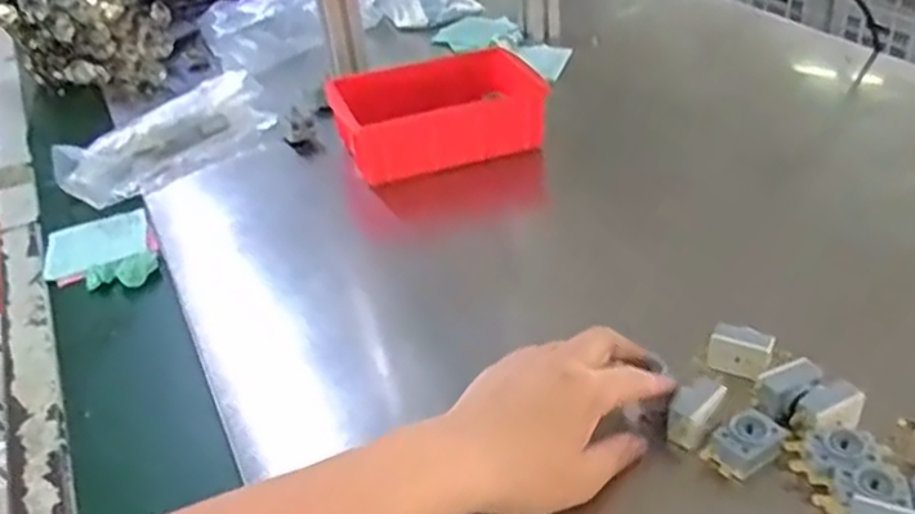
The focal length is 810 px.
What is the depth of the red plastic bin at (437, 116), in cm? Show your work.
Edges: (338, 135), (548, 85)
Real size: about 21.3 cm
Size in the image = sqrt((548 - 338)^2 + (135 - 85)^2) = 216 px
Depth = focal length * real size / size in the image = 810 * 21.3 / 216 = 79.9 cm
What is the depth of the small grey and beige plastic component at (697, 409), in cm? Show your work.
Edges: (711, 378), (677, 445)
Real size: about 4.6 cm
Size in the image = sqrt((711 - 677)^2 + (445 - 378)^2) = 75 px
Depth = focal length * real size / size in the image = 810 * 4.6 / 75 = 49.7 cm
